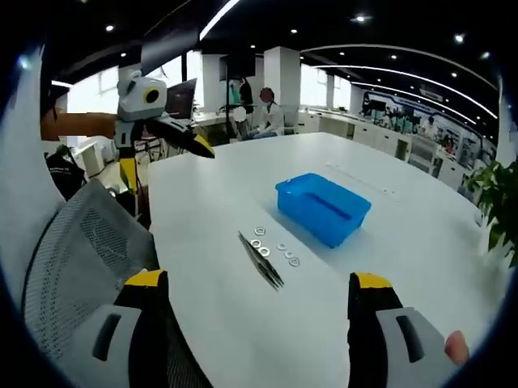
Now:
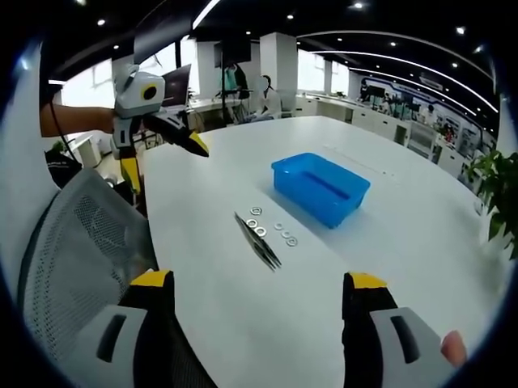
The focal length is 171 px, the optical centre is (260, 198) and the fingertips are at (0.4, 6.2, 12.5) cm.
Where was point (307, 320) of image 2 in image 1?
[309, 336]
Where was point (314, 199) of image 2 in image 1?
[316, 220]
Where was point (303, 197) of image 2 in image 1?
[306, 218]
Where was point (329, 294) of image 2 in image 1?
[330, 312]
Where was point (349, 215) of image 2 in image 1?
[350, 235]
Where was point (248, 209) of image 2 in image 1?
[252, 229]
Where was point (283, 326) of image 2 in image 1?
[286, 342]
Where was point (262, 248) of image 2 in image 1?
[266, 268]
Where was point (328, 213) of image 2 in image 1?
[330, 234]
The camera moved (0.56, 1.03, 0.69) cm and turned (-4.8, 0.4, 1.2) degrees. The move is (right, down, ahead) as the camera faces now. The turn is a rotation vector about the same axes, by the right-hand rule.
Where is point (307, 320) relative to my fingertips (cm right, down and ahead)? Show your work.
In image 1: (309, 336)
Lens distortion: too large to triangulate
Depth ≈ 14.9 cm
Right of the camera ≈ 5.3 cm
Down from the camera ≈ 13.6 cm
Offset = (right, down, depth) - fingertips = (5.3, 13.6, 14.9) - (0.4, 6.2, 12.5) = (4.9, 7.4, 2.4) cm
Between the fingers? no
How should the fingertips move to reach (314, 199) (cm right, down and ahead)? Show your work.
In image 1: (316, 220)
Lens distortion: small
Without the rotation = (316, 220) rotated by (4.8, -0.4, -1.2) degrees = (315, 204)
Shift in y = 204 - 199 = 5 px, too small to triangulate
Depth ≈ 27.0 cm
Right of the camera ≈ 8.8 cm
Down from the camera ≈ 0.2 cm
Offset = (right, down, depth) - fingertips = (8.8, 0.2, 27.0) - (0.4, 6.2, 12.5) = (8.4, -6.0, 14.5) cm
Between the fingers? no
